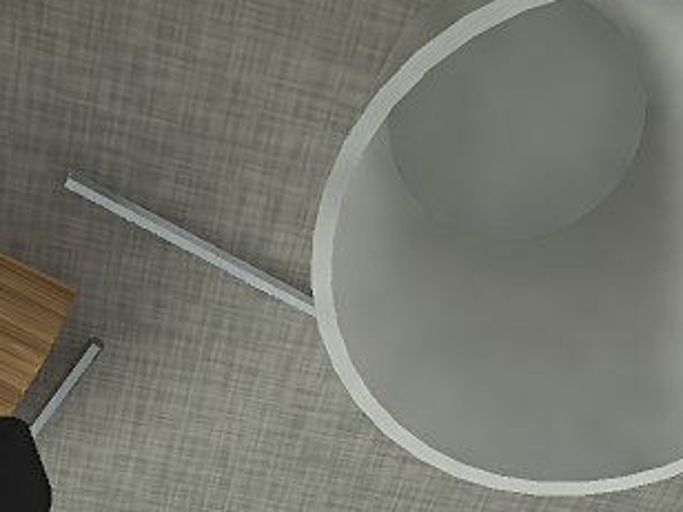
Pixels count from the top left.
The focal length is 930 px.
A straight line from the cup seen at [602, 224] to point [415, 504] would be 10cm long.
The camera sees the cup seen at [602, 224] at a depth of 21cm.
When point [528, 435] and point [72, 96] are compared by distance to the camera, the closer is point [528, 435].
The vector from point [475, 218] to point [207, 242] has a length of 6cm.
